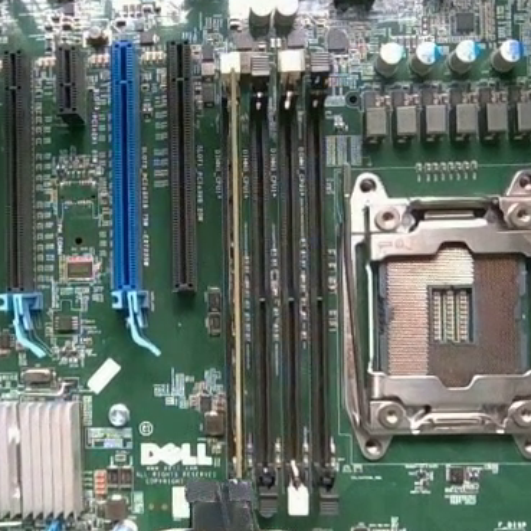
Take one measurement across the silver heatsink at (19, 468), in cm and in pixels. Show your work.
True size: about 4.2 cm
Endpoints: (18, 402), (20, 517)
Size in the image = sqrt((20 - 18)^2 + (517 - 402)^2) = 115 px
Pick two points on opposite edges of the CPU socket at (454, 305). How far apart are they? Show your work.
True size: about 8.2 cm
Endpoints: (452, 197), (457, 433)
Size in the image = sqrt((457 - 452)^2 + (433 - 197)^2) = 236 px
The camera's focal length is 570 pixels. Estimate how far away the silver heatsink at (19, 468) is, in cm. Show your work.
Depth = focal length * true size / size in the image = 570 * 4.2 / 115 = 20.8 cm
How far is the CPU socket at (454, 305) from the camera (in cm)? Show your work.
Depth = focal length * true size / size in the image = 570 * 8.2 / 236 = 19.8 cm
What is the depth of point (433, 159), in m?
0.203
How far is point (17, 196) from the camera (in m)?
0.208
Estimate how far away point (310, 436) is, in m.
0.203
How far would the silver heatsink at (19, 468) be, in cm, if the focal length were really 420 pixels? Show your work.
Depth = focal length * true size / size in the image = 420 * 4.2 / 115 = 15.3 cm
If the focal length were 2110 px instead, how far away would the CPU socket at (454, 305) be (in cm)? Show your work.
Depth = focal length * true size / size in the image = 2110 * 8.2 / 236 = 73.3 cm
